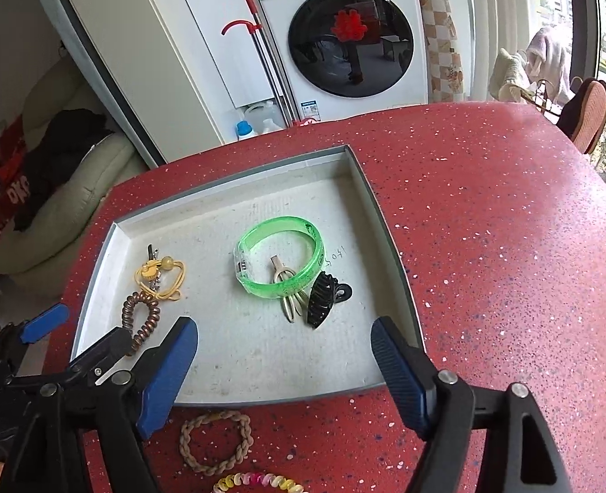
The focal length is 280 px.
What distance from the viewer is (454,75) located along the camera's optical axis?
0.937 metres

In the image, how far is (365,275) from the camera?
203 millimetres

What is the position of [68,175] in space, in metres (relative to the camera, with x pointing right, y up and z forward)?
(-0.914, 0.288, 0.779)

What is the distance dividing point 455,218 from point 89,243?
48.7 cm

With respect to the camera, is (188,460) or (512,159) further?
(512,159)

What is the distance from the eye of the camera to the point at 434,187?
243 millimetres

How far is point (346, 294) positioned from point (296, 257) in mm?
56

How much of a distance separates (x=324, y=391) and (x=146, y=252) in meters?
0.246

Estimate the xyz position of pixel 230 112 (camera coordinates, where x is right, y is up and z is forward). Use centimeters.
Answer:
(-30.3, 57.7, 107.0)

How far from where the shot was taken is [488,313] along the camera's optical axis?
164 millimetres

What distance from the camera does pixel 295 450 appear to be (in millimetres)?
143

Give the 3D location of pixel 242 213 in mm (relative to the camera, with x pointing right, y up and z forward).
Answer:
(-62, 34, 278)

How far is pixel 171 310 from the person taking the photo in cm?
22.5

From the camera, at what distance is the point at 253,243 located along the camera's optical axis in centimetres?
24.2

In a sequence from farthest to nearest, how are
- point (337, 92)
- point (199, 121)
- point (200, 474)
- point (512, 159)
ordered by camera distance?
1. point (337, 92)
2. point (199, 121)
3. point (512, 159)
4. point (200, 474)

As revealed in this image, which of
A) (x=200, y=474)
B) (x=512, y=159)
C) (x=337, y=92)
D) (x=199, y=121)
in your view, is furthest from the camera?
(x=337, y=92)

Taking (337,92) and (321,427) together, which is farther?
(337,92)

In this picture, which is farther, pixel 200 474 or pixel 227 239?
pixel 227 239

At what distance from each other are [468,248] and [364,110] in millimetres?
1082

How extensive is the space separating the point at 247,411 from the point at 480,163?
318 mm

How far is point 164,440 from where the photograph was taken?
0.157 metres

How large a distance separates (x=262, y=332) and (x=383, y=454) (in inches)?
4.80

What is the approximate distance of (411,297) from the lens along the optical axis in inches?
5.99
